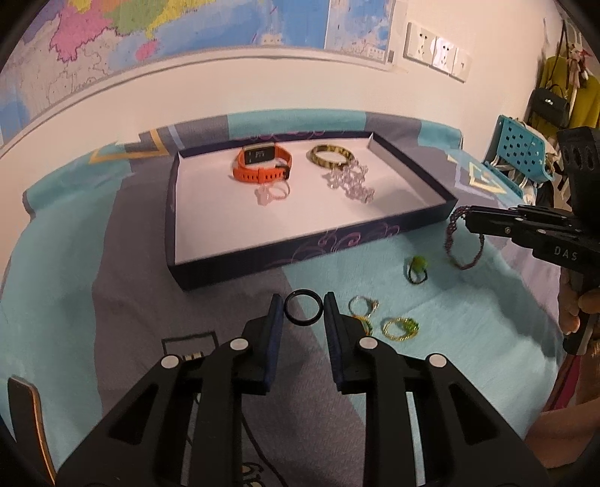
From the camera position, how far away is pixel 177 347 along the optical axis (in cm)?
12.5

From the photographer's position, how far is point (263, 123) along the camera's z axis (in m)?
0.328

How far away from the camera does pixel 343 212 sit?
0.231 metres

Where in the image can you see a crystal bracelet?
(351,182)

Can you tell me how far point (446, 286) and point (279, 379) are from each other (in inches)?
6.36

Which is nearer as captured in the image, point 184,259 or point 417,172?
point 184,259

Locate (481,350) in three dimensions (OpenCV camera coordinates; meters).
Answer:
(0.151, 0.092, 0.134)

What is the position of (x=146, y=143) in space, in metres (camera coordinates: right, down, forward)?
(-0.234, -0.147, 0.266)

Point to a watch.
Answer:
(263,165)

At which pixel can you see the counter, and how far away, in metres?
(431, 300), 0.168 metres

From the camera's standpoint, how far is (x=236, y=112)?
0.315 m

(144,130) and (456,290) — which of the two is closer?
(456,290)

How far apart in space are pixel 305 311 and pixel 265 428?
86 millimetres

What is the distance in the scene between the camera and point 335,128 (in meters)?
0.379

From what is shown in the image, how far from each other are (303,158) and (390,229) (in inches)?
6.31

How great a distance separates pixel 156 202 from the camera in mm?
218

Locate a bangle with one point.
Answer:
[332,156]

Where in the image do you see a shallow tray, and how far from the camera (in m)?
(311, 255), 0.185 m

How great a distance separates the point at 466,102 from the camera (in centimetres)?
44.8

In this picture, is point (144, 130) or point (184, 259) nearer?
point (184, 259)

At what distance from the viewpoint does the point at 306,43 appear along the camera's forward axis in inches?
10.49

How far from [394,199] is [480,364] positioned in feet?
0.669
